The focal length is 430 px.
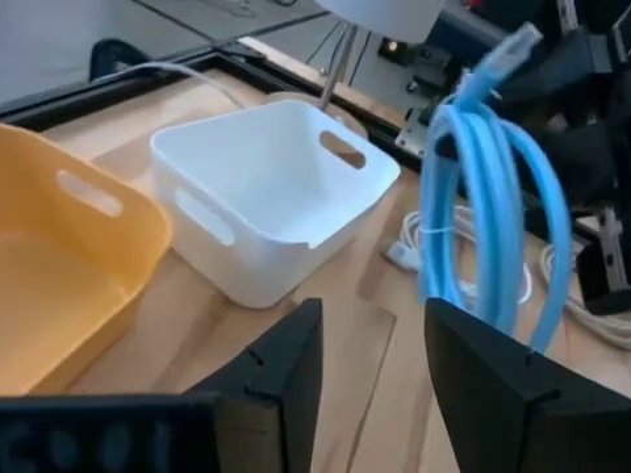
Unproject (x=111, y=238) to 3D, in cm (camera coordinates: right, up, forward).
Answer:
(-13.2, -0.1, 28.1)

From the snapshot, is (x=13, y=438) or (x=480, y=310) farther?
(x=480, y=310)

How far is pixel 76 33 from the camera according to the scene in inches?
96.39

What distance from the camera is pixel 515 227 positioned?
0.477 feet

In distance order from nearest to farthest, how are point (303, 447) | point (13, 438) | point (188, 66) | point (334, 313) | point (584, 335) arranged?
1. point (13, 438)
2. point (303, 447)
3. point (334, 313)
4. point (584, 335)
5. point (188, 66)

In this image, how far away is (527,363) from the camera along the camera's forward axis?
67mm

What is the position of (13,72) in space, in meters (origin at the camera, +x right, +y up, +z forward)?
(-1.343, 0.730, 1.961)

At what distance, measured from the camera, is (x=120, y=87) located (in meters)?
0.49

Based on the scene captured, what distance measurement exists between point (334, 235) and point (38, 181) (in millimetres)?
202

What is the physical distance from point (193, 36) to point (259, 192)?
117.35 inches

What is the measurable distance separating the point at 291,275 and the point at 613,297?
20.1cm

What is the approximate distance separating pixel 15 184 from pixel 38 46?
2441mm

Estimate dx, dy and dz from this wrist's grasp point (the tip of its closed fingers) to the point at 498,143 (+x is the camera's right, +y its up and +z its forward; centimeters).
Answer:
(5.6, 5.6, 5.4)

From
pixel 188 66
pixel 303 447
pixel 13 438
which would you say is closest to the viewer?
pixel 13 438

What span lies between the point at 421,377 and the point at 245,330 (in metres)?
0.14

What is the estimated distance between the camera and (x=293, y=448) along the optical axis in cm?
6.9

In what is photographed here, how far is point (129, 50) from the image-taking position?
50.3cm

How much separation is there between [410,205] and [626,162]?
344 millimetres

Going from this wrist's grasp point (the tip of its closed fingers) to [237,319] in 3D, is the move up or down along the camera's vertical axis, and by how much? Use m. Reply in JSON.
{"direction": "down", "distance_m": 0.042}

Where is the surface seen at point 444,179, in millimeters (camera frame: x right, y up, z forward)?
(69, 30, 224)

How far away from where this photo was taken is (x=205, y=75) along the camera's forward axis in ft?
2.01

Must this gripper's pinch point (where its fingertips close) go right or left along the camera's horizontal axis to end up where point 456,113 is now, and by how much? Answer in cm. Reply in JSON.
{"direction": "right", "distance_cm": 4.5}

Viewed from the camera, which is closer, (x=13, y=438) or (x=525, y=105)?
(x=13, y=438)

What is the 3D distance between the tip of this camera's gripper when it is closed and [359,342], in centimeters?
24.2

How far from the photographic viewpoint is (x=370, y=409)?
297 mm

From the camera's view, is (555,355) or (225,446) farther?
(555,355)

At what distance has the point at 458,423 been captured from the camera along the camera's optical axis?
8.3 cm
